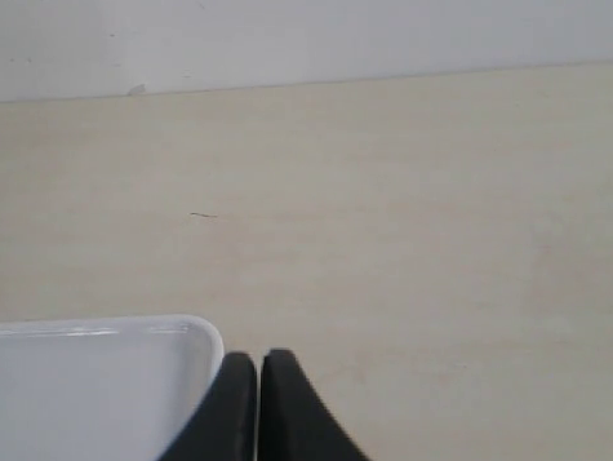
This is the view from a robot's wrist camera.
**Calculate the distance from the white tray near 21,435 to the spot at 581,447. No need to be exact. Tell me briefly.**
I get 0.27 m.

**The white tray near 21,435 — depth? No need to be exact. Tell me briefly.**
Around 0.32 m.

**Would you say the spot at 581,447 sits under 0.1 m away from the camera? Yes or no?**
No

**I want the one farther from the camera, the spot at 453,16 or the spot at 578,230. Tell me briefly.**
The spot at 453,16 is the farther one.

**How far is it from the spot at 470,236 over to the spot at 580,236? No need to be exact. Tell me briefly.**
It's about 0.07 m.

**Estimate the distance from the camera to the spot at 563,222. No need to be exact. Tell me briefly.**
Depth: 0.43 m.

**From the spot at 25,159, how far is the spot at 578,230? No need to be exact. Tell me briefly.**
I get 0.47 m.

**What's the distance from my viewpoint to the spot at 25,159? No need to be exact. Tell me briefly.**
Its depth is about 0.58 m.

